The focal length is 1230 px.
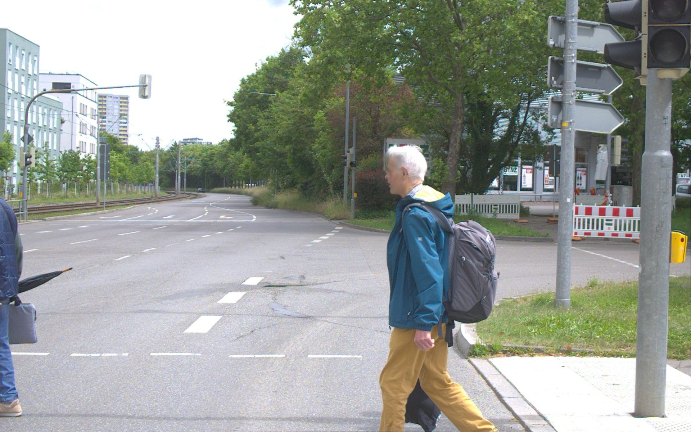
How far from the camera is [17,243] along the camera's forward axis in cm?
786

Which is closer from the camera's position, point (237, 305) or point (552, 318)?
point (552, 318)

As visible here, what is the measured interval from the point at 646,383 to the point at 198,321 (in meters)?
5.72

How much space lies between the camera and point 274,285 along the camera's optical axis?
61.5 feet

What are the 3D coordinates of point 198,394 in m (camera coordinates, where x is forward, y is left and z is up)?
(9.32, 1.10, -1.37)

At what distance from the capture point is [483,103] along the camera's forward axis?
178ft

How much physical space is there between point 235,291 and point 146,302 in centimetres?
209

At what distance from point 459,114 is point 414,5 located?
7357mm

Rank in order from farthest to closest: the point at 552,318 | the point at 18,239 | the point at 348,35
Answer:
1. the point at 348,35
2. the point at 552,318
3. the point at 18,239

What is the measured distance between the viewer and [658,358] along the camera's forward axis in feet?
35.9

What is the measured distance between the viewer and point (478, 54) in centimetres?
4195

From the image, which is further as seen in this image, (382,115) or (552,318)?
(382,115)

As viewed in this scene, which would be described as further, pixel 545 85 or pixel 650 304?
pixel 545 85

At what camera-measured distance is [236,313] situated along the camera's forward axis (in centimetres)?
1464

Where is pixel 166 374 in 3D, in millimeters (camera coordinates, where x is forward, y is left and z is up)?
(10044, 1436, -1318)

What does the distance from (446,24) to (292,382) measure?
33998 millimetres

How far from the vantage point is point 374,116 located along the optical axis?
194ft

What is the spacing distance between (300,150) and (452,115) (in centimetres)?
2308

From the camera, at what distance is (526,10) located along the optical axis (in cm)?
3949

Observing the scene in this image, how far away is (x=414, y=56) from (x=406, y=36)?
73.6 inches

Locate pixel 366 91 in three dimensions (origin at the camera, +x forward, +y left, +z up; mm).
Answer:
(58634, -1096, 5644)

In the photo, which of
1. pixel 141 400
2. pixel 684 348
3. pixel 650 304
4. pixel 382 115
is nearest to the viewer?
pixel 141 400

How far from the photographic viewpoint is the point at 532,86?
4367 centimetres
